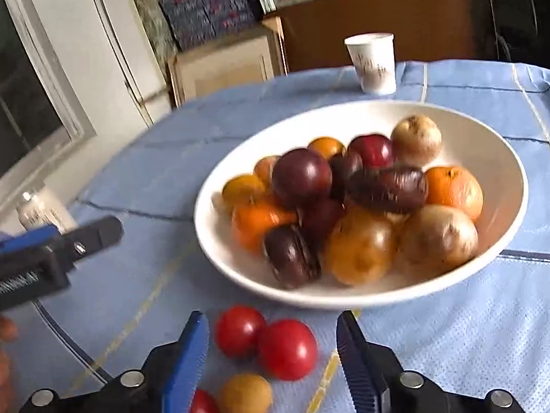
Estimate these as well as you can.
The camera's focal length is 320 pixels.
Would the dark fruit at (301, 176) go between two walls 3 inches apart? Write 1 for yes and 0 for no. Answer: 1
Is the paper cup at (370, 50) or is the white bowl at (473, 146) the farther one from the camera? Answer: Between the paper cup at (370, 50) and the white bowl at (473, 146), the greater distance from the camera belongs to the paper cup.
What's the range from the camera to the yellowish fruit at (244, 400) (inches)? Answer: The depth of the yellowish fruit at (244, 400) is 5.4 inches.
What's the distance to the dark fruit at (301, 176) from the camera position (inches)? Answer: The estimated depth of the dark fruit at (301, 176) from the camera is 7.2 inches.
